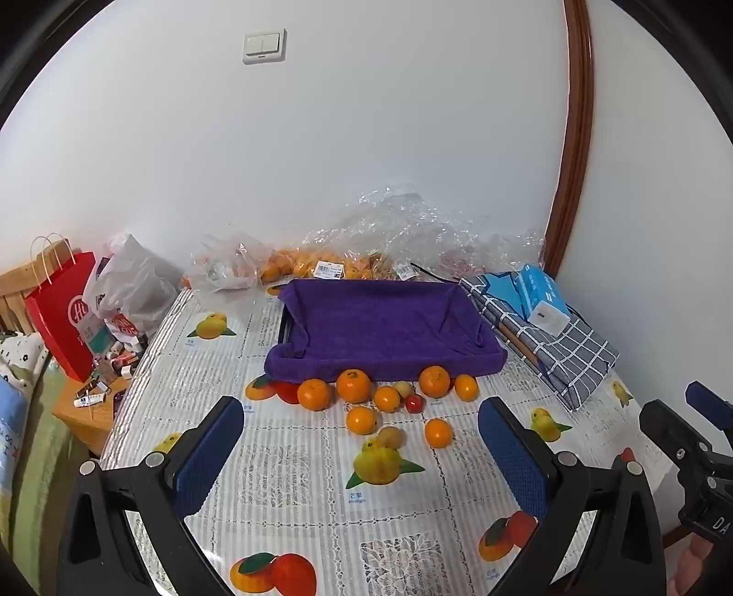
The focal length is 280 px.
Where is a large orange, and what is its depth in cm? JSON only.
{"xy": [314, 394], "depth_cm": 32.2}
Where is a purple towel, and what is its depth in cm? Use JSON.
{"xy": [390, 329], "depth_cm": 46.0}
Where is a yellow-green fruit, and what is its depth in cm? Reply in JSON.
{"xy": [378, 464], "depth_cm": 27.8}
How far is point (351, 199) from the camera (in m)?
0.588
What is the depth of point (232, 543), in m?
0.184
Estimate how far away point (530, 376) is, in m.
0.397
